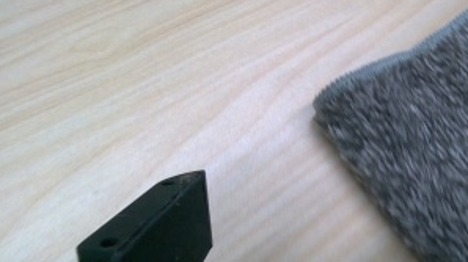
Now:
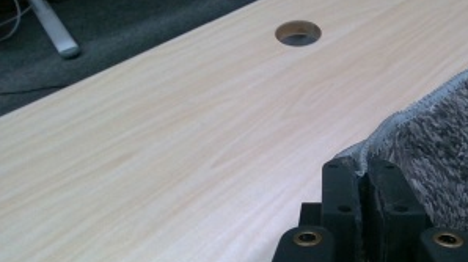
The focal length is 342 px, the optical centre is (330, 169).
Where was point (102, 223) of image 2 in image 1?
[65, 22]
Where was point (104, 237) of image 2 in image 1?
[66, 41]
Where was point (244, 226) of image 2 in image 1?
[278, 63]
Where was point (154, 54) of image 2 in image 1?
out of view
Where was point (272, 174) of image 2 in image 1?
[323, 2]
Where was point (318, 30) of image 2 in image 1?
out of view
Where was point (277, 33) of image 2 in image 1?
out of view
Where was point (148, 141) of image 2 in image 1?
out of view
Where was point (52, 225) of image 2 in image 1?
out of view
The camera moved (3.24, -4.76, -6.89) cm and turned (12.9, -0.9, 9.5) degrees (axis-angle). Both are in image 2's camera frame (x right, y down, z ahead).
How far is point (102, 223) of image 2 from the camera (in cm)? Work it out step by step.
In image 1: (65, 22)
Lens distortion: small
Corrected for the turn = (65, 22) rotated by (-12.9, 0.9, -9.5) degrees = (74, 148)
Disparity in y = 148 − 223 = -75 px
Pixels from centre = 148 − 169 = -21 px
Depth = (focal length × move down − pixels from centre × move ahead) ÷ disparity = (342 × (-4.76) − (-21) × (-6.89)) ÷ (-75) = (-1627.92 − 144.69) ÷ (-75) = -1772.61 ÷ (-75) = 23.6 cm
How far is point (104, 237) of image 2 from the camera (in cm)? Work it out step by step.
In image 1: (66, 41)
Lens distortion: small
Corrected for the turn = (66, 41) rotated by (-12.9, 0.9, -9.5) degrees = (75, 165)
Disparity in y = 165 − 237 = -72 px
Pixels from centre = 165 − 169 = -4 px
Depth = (focal length × move down − pixels from centre × move ahead) ÷ disparity = (342 × (-4.76) − (-4) × (-6.89)) ÷ (-72) = (-1627.92 − 27.56) ÷ (-72) = -1655.48 ÷ (-72) = 23.0 cm
